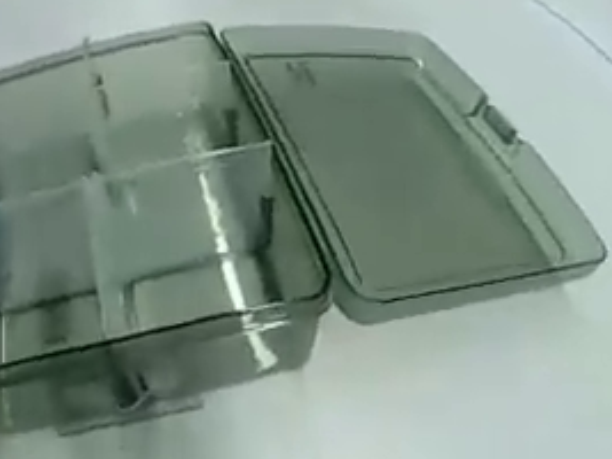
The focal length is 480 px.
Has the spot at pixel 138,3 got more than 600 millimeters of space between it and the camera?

no

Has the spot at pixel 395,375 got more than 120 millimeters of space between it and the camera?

yes

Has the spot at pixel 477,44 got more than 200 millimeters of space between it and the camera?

yes

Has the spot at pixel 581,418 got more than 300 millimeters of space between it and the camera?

no

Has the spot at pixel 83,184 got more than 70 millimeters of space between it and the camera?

yes

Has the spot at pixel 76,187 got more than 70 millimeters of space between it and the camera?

yes

